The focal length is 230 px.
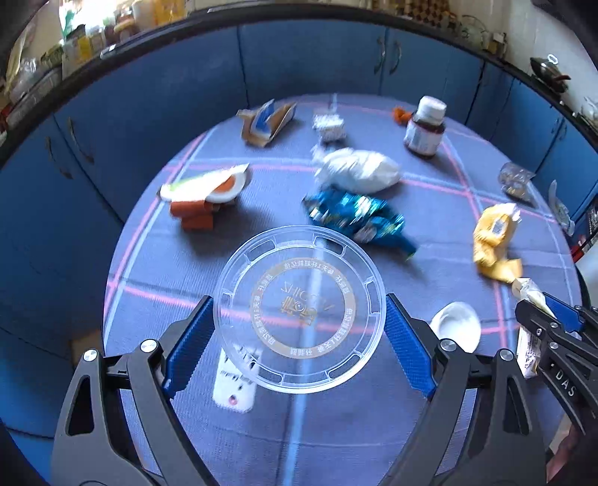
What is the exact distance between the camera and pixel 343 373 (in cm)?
9.5

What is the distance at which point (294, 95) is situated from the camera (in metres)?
0.43

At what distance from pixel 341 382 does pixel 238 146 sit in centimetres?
25.4

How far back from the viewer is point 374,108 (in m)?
0.31

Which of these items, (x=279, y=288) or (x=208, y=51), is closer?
(x=279, y=288)

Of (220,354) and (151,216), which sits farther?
(151,216)

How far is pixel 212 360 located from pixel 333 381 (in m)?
0.08

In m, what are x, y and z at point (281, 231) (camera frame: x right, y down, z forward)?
(-0.010, -0.005, 0.130)

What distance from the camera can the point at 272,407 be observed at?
111mm

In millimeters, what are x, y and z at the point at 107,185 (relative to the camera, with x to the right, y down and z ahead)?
(-401, -117, 352)

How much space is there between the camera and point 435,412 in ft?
0.13

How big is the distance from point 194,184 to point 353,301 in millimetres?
142

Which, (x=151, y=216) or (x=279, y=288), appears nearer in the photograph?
(x=279, y=288)

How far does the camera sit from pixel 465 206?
0.19 m

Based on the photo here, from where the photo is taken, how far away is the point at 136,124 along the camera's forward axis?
308 mm

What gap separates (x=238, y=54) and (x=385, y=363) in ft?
1.60

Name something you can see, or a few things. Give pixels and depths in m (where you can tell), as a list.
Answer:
- small silvery packet [328,125]: 0.234 m
- clear round plastic lid [299,310]
- brown torn box [272,122]: 0.245 m
- small white tag [234,385]: 0.118 m

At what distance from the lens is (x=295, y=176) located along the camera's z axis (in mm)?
217
